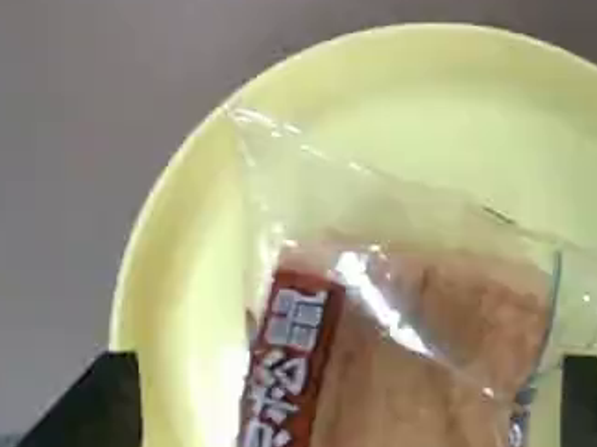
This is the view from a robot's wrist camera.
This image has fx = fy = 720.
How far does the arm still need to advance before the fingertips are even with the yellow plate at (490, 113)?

7.6 cm

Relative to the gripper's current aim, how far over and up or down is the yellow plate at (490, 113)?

3.7 cm to the right / 4.7 cm up

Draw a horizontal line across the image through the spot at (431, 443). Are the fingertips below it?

no

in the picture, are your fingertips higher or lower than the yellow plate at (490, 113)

lower

